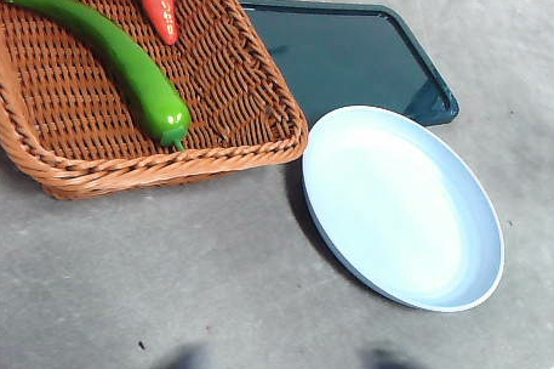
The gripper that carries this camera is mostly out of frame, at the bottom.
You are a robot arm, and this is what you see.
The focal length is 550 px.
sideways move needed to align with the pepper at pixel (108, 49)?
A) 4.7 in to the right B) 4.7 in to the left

B

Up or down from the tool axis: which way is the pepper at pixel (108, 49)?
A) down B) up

B

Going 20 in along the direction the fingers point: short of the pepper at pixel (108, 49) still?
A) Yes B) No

B

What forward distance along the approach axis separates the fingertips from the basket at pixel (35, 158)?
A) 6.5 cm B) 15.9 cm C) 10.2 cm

B

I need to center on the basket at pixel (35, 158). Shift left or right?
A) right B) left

B

